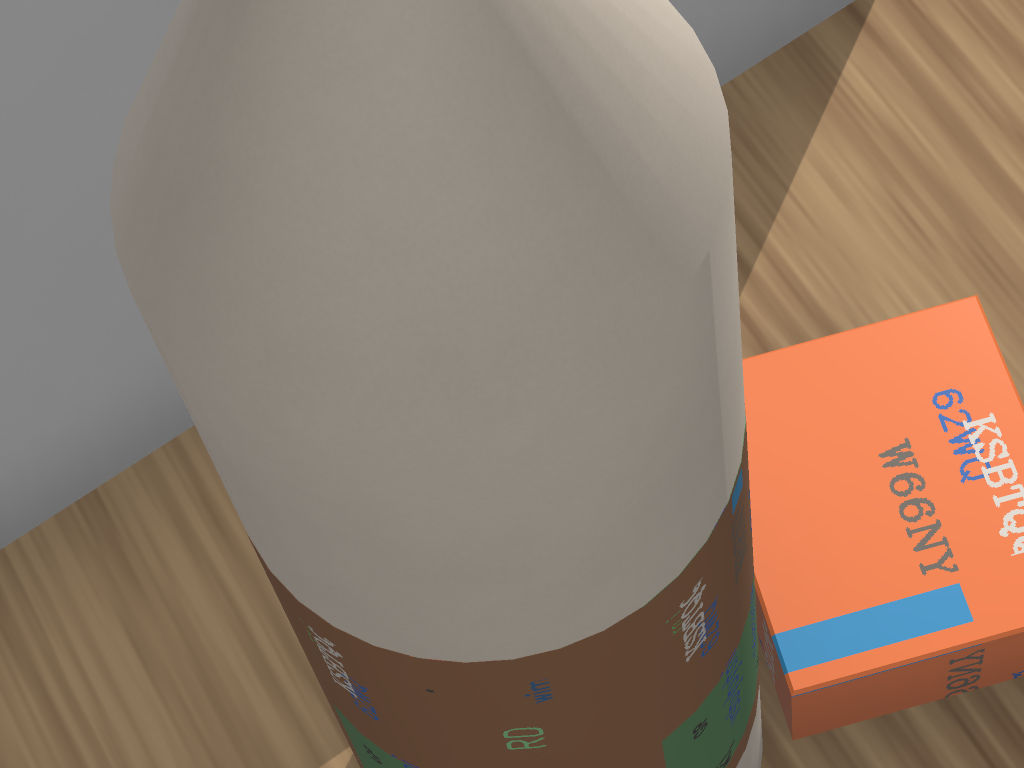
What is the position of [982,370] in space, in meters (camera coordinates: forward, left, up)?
(0.534, -0.107, 0.003)

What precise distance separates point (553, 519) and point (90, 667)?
0.246 meters

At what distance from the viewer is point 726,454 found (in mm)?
372

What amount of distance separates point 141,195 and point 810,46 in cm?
33.4

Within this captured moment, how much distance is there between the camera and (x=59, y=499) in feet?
1.876

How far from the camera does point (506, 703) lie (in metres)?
0.392

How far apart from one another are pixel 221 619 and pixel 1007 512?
18.4 centimetres

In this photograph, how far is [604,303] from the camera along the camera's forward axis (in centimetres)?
30.7

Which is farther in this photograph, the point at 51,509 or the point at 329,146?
the point at 51,509

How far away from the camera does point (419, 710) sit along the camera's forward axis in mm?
401

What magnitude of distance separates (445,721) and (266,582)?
16.6cm

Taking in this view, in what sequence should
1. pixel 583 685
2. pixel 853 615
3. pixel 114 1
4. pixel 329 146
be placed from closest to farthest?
pixel 329 146
pixel 583 685
pixel 114 1
pixel 853 615

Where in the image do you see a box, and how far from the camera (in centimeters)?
(886,516), 51.9 centimeters

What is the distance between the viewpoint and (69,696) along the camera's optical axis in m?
0.551

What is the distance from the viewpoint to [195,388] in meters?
0.325

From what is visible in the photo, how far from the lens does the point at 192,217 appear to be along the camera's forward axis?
0.305 meters

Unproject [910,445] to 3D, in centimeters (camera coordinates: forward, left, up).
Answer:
(52.7, -8.9, -1.4)

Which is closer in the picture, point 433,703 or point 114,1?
point 433,703
